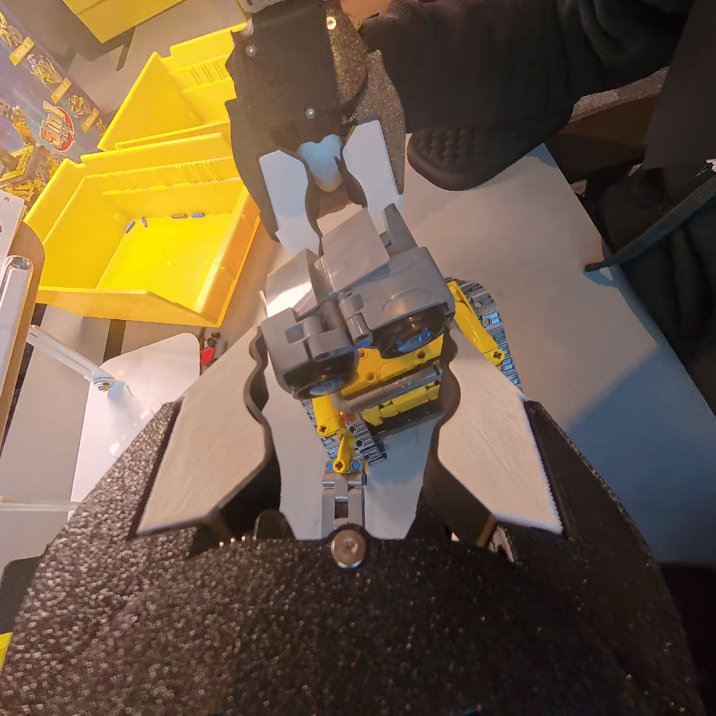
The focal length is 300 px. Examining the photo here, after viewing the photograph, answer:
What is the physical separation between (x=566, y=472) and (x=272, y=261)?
0.40 m

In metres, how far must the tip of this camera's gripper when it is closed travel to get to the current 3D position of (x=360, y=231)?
0.05

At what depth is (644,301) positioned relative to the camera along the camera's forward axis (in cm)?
25.3

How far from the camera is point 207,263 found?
0.42 m

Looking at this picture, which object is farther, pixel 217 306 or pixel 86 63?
pixel 86 63

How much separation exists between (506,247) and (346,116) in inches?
8.53

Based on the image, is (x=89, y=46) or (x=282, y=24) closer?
(x=282, y=24)

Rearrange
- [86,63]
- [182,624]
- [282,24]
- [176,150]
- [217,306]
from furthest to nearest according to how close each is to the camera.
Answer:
[86,63] → [176,150] → [217,306] → [282,24] → [182,624]

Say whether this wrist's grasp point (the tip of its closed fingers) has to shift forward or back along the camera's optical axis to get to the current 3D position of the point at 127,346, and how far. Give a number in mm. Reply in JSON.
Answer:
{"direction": "forward", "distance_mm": 260}

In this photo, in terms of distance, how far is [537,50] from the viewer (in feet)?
0.88

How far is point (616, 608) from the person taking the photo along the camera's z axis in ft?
0.16

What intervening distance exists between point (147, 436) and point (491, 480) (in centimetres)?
8.5

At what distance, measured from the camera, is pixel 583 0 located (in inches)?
9.60

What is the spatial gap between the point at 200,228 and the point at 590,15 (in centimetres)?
48.7

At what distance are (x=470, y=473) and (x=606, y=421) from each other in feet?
0.78

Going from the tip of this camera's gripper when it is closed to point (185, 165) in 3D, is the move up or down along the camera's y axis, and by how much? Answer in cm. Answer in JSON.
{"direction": "up", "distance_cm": 23.4}

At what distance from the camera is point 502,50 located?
0.26 meters

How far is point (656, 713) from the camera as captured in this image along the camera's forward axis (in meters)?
0.04

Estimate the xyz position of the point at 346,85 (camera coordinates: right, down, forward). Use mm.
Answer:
(-6, -144, 159)

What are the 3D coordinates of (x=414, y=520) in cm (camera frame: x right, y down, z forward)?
(4.6, 13.3, 24.6)

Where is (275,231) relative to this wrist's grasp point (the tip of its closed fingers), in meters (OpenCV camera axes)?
(-0.048, -0.059, 0.021)

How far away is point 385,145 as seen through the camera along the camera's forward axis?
0.17 m

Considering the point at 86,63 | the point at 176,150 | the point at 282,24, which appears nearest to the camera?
the point at 282,24

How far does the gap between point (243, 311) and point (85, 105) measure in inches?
18.44

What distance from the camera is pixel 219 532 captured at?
0.201 feet

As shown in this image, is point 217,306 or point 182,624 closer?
point 182,624

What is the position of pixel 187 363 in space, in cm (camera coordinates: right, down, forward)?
(-20.9, 0.7, 36.9)
